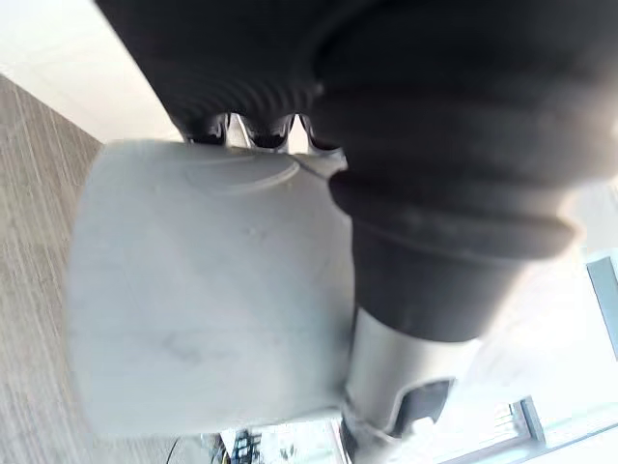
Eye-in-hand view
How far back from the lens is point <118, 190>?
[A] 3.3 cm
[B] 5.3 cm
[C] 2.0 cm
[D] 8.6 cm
[D]
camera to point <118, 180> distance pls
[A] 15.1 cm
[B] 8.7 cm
[B]
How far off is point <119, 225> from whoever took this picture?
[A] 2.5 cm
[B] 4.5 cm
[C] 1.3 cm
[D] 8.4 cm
[D]
